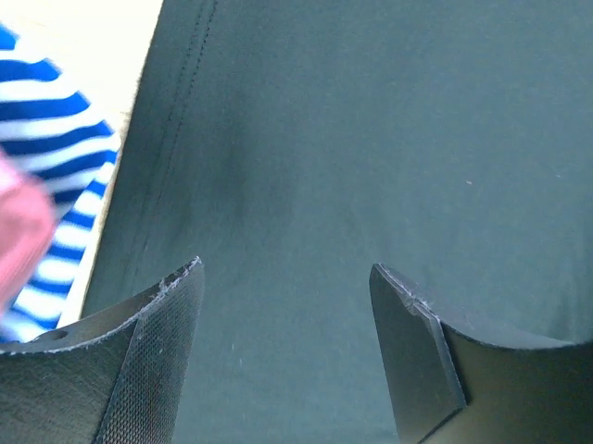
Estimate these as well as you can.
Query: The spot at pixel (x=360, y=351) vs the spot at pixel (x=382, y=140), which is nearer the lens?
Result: That's the spot at pixel (x=382, y=140).
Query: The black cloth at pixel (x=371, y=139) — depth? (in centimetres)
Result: Roughly 22.9 centimeters from the viewpoint.
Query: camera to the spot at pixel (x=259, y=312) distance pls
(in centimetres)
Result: Approximately 22.9 centimeters.
